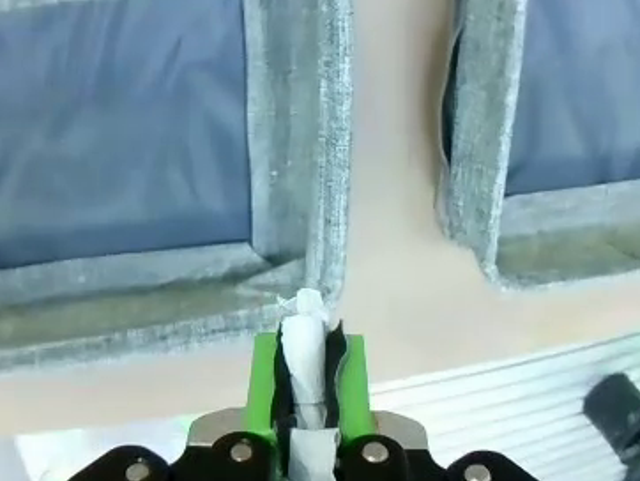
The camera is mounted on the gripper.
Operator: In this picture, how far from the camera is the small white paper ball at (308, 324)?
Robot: Roughly 5.5 in.
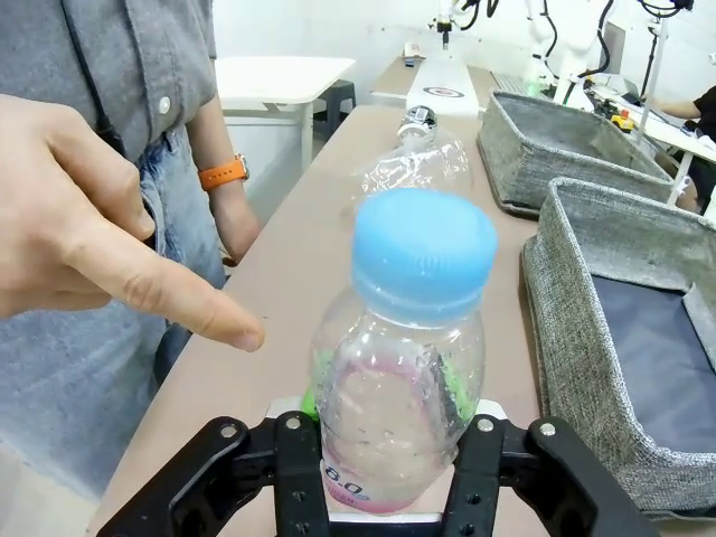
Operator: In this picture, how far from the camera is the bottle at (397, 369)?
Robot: Roughly 3.5 in.
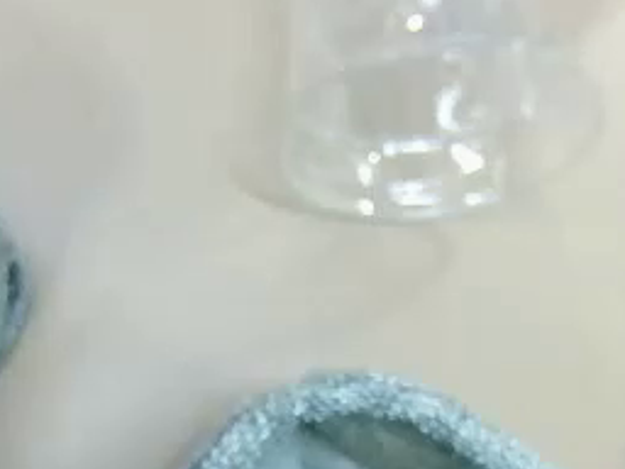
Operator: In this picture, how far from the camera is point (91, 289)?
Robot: Roughly 9.8 in.
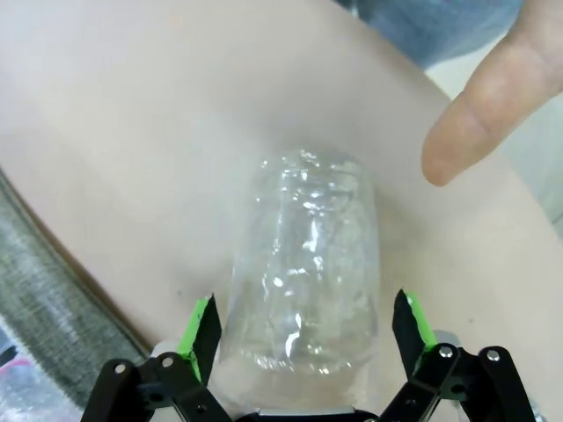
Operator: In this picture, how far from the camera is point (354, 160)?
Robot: Roughly 7.0 in.
